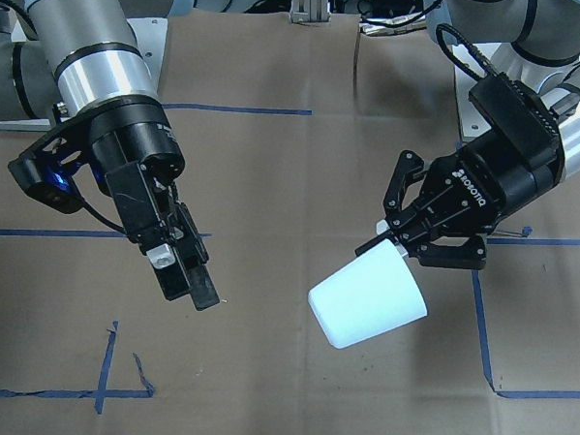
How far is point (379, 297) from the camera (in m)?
0.562
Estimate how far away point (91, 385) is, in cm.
84.6
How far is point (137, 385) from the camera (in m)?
0.843
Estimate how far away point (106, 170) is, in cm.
54.8
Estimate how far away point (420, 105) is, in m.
1.101
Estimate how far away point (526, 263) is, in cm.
97.0
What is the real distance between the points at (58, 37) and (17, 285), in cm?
45.7
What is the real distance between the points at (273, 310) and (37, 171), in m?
0.414
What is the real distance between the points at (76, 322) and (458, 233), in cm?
55.7
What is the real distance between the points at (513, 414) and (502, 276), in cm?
20.2
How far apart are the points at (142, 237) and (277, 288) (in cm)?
43.7
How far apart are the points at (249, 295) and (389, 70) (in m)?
0.475
